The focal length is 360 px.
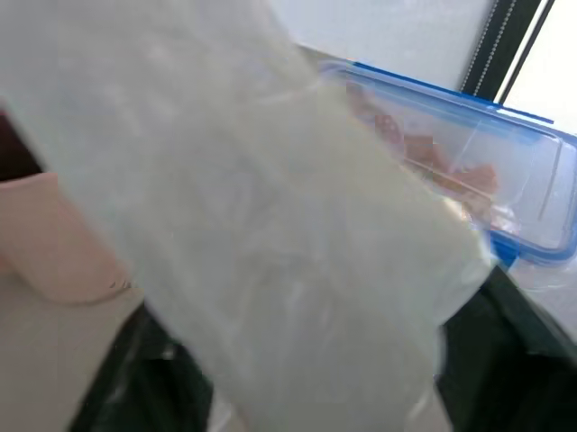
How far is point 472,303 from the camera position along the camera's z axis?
0.065 m

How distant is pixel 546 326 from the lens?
0.060 metres

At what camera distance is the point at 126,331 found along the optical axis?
65mm

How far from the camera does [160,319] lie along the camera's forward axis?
0.220ft

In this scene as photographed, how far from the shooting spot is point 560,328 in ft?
0.199

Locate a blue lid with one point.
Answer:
(470, 162)

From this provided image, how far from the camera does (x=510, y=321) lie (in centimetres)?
6.0

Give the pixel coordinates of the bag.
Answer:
(297, 270)

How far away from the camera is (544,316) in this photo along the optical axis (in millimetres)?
62

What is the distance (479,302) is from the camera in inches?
2.53
